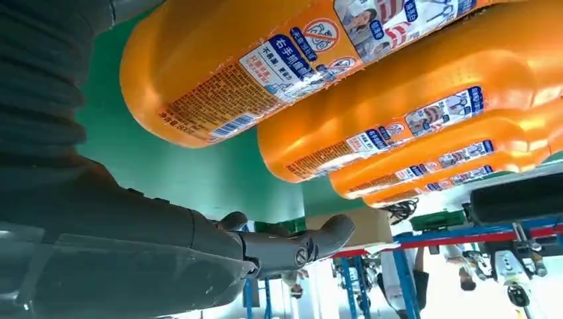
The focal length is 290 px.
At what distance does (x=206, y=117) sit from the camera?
0.166 m

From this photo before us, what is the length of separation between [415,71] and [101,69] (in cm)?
23.5

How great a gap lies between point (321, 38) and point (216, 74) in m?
0.053

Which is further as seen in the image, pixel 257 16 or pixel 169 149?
pixel 169 149

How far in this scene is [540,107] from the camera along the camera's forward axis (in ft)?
0.866

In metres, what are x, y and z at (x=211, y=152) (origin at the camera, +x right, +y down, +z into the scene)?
(-0.093, -0.011, 0.382)

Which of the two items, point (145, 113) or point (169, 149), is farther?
point (169, 149)

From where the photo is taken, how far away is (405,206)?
33.74 inches

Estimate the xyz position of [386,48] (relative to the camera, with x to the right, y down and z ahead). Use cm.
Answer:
(5.1, -5.5, 13.9)

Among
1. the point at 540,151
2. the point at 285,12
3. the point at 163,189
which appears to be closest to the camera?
the point at 285,12

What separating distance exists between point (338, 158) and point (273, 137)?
0.062m

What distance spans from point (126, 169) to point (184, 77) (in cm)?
31.5

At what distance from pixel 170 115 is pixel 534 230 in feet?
8.769

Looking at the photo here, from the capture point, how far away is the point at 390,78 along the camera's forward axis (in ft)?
0.699

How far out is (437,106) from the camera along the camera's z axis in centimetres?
21.0

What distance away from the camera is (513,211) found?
82.0 centimetres

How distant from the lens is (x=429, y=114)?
216mm

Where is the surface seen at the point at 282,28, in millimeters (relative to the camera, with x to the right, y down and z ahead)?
(0, -56, 121)

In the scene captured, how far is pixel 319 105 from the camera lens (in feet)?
0.778

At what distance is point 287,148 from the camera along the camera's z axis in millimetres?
252

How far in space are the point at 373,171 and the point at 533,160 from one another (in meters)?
0.205

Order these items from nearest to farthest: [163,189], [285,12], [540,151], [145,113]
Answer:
1. [285,12]
2. [145,113]
3. [540,151]
4. [163,189]

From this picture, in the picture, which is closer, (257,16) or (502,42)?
(257,16)
